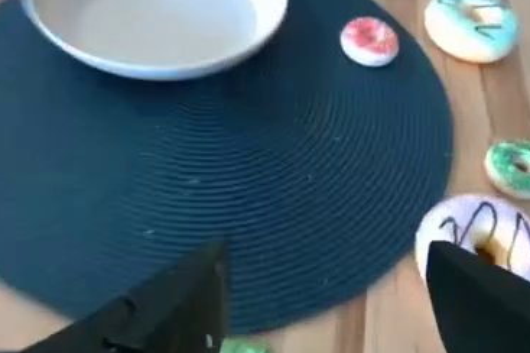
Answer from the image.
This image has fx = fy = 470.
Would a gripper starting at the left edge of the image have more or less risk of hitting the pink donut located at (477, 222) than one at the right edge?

Less.

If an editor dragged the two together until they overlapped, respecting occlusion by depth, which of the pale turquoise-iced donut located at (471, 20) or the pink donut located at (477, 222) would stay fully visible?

The pink donut.

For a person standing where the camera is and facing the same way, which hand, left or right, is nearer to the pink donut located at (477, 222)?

Right.

